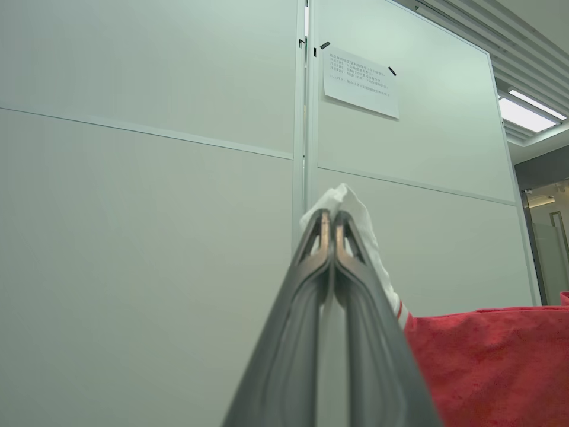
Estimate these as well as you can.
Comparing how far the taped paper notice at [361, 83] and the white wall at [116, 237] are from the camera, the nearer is the white wall.
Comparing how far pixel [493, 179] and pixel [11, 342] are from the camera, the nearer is pixel [11, 342].
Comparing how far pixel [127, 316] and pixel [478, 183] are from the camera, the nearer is pixel [127, 316].
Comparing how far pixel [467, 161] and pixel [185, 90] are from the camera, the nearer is pixel [185, 90].
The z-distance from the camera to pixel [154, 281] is 581 mm.
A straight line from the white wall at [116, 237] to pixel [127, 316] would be 147 mm long.
